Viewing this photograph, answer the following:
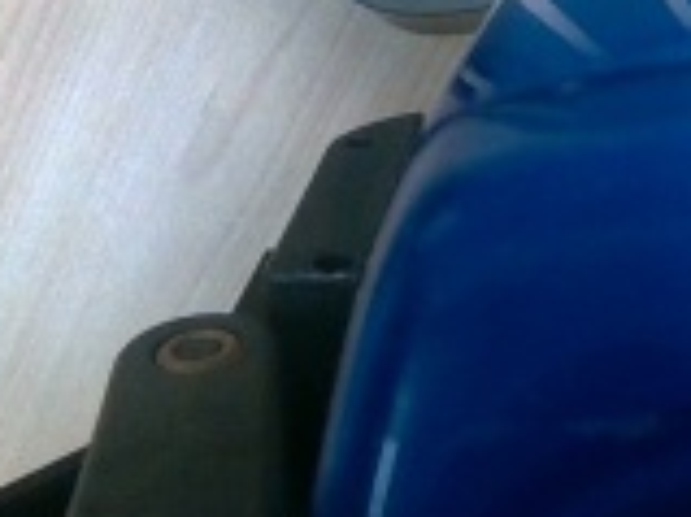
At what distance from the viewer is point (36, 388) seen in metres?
0.218

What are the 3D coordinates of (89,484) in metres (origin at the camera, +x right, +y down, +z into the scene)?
(-0.016, 0.014, 0.065)

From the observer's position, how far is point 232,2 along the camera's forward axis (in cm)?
19.5

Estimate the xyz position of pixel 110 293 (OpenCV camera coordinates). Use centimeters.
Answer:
(-4.8, 0.7, 21.1)

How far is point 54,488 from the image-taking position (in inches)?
2.99

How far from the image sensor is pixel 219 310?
0.207 m

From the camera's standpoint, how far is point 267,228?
20.2 cm

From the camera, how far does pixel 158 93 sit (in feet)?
0.663

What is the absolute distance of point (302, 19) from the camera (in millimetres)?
193

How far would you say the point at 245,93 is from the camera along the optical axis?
198 mm

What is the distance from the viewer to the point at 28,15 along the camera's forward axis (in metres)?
0.205
